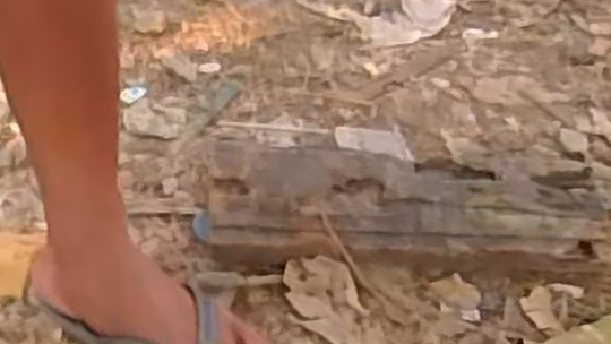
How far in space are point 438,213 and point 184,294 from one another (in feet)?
0.861

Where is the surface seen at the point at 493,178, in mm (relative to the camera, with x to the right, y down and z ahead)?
(188, 6, 895)

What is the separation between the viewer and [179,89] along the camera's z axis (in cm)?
110.1

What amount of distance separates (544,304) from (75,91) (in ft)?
1.481

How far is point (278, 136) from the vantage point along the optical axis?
3.376 ft

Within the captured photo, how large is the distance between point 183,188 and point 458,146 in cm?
32.7

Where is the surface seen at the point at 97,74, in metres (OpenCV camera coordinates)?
(-0.149, -0.070, 0.642)

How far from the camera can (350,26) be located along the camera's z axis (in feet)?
4.117

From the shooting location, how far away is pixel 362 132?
3.345 ft

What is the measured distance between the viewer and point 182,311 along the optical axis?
2.418ft

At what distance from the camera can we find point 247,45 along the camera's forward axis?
120.3 centimetres

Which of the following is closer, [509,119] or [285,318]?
[285,318]

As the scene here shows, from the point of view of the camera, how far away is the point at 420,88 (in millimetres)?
1137

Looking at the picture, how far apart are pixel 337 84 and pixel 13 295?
50.0 cm

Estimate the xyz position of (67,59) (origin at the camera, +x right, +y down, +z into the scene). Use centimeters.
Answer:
(-16.7, -7.9, 62.4)

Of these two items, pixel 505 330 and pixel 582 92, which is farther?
pixel 582 92

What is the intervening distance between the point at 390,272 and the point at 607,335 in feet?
0.685

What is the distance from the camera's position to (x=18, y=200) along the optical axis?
0.904 metres

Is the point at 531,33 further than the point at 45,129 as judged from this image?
Yes

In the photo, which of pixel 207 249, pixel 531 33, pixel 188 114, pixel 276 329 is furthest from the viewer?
pixel 531 33

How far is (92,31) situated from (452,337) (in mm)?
401

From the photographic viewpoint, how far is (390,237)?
0.823 m

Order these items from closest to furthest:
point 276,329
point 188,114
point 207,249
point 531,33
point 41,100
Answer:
point 41,100
point 276,329
point 207,249
point 188,114
point 531,33
